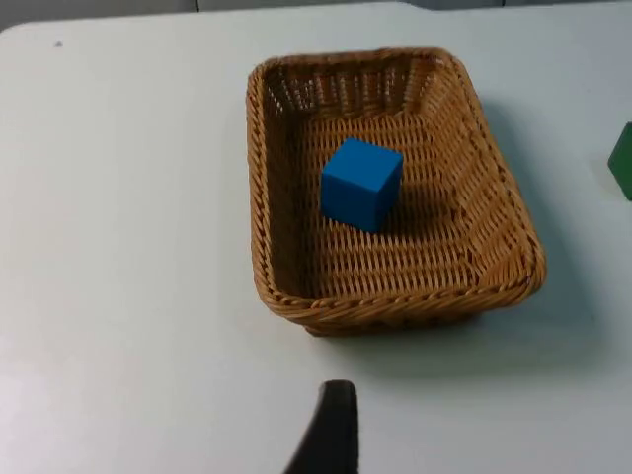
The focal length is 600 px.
<question>how far away is the spot at pixel (404, 92) from the camera in this shot
In millimetres, please. A rough figure will do. Answer in a sentence.</question>
<answer>The z-distance from the camera to the spot at pixel (404, 92) is 602 mm.</answer>
<question>Any idea how far the whole basket at (494, 257) is from the spot at pixel (404, 92)? In millimetres, please. A rough figure will do. Answer in a sentence.</question>
<answer>The straight-line distance between the whole basket at (494, 257) and the spot at pixel (404, 92) is 219 mm.</answer>
<question>In terms of depth, which comes first from the camera: the spot at pixel (499, 369) or the spot at pixel (105, 195)? Answer in a sentence.</question>
<answer>Of the two, the spot at pixel (499, 369) and the spot at pixel (105, 195), the one nearest the camera is the spot at pixel (499, 369).</answer>
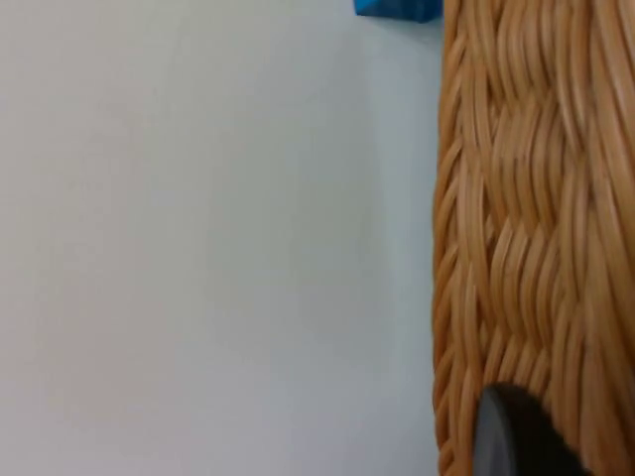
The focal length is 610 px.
<question>how far away is the spot at pixel (192, 107) from the camera in this shot
In millimetres, please. A rough figure will do. Answer in a sentence.</question>
<answer>The z-distance from the camera to the spot at pixel (192, 107) is 284 mm.</answer>
<question>Any idea how far the spot at pixel (50, 319) is from the spot at pixel (96, 238)? In millimetres, please. A rough figure will do. Answer in a sentence.</question>
<answer>The straight-line distance between the spot at pixel (50, 319) and the spot at pixel (96, 238) is 38 mm.</answer>
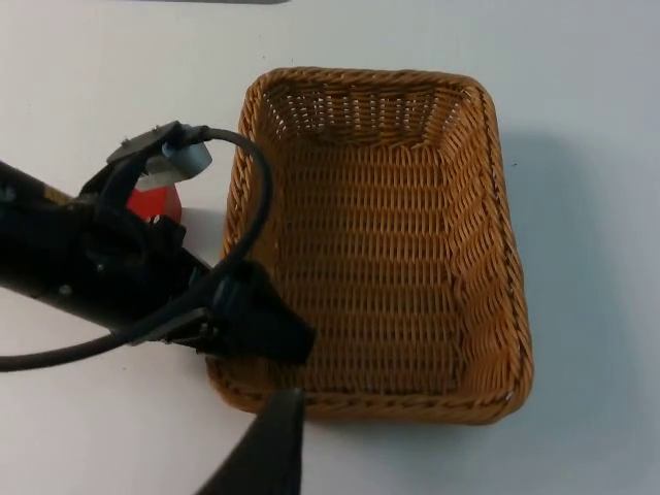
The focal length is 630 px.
<question>how far away is the basket at (413, 237) from the camera in this shot
In millimetres, please. A rough figure will do. Answer in a sentence.</question>
<answer>The z-distance from the camera to the basket at (413, 237) is 504 mm.</answer>
<question>Any idea how far the basket at (413, 237) is from the spot at pixel (510, 399)? In millimetres, please. A rough figure will do. Answer in a sentence.</question>
<answer>The straight-line distance between the basket at (413, 237) and the spot at pixel (510, 399) is 176 mm.</answer>
